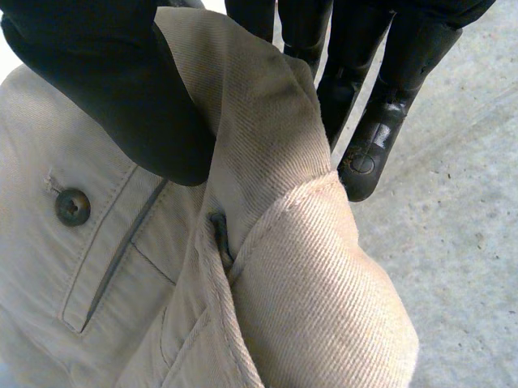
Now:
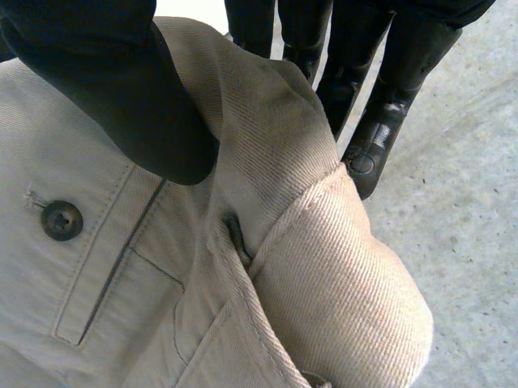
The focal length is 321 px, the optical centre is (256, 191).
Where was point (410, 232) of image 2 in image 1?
[434, 227]
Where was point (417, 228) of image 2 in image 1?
[441, 223]
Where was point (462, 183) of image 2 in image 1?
[489, 178]
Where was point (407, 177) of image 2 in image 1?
[431, 172]
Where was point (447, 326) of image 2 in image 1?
[470, 322]
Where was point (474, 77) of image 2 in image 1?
[505, 68]
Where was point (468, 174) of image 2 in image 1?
[496, 169]
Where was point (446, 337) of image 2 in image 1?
[469, 334]
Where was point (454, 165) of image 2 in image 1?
[481, 160]
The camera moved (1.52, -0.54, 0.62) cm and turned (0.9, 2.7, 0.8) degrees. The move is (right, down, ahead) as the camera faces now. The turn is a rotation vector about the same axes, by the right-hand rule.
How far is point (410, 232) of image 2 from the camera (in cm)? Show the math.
Match in image 1: (434, 227)
Lens distortion: small
Without the rotation = (434, 227) rotated by (-0.9, -2.7, -0.8) degrees = (416, 229)
Shift in x = 416 - 410 = 6 px, too small to triangulate
Estimated depth: about 65.5 cm
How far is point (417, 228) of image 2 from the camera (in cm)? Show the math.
Match in image 1: (441, 223)
Lens distortion: small
Without the rotation = (441, 223) rotated by (-0.9, -2.7, -0.8) degrees = (422, 225)
Shift in x = 422 - 417 = 5 px, too small to triangulate
Estimated depth: about 65.1 cm
